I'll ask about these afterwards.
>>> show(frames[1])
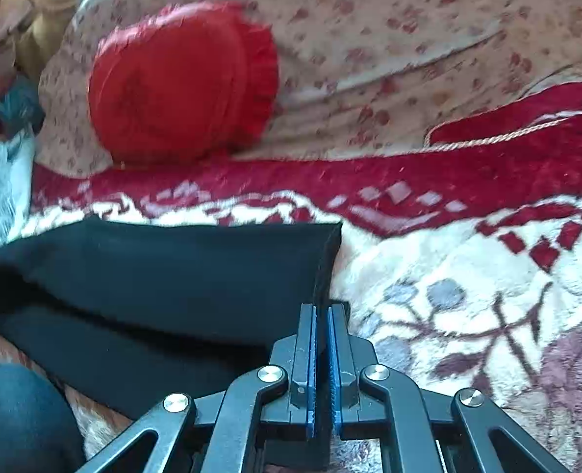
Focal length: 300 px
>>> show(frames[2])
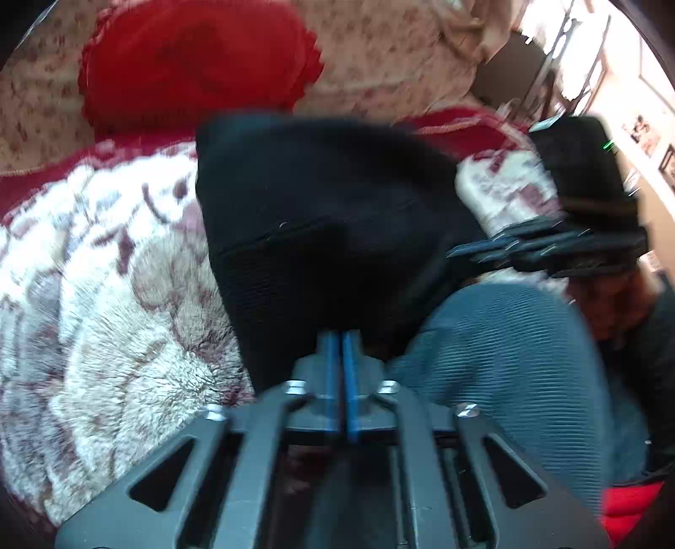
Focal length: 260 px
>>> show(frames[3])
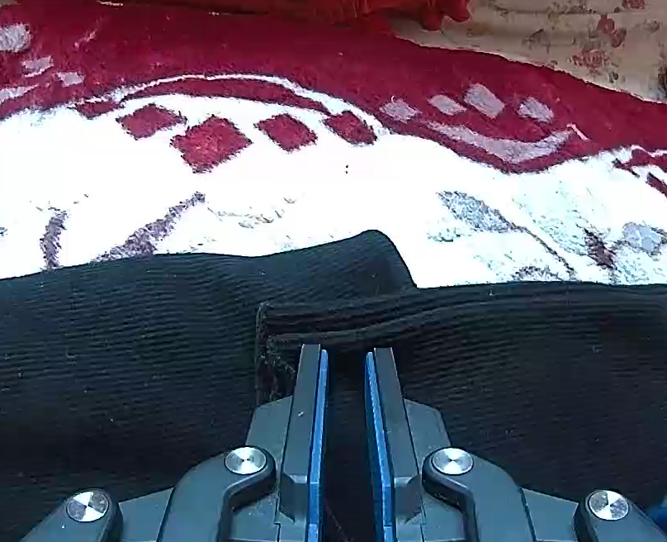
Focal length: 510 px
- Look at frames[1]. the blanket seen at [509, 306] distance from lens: 0.16 m.
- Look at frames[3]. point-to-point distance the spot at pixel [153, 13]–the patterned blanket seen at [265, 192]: 0.17 m.
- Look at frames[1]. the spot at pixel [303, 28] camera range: 0.43 m.
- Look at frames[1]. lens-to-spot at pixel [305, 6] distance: 0.42 m.
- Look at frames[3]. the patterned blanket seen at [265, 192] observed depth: 0.18 m.
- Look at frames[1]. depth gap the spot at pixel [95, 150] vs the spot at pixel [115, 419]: 0.48 m.
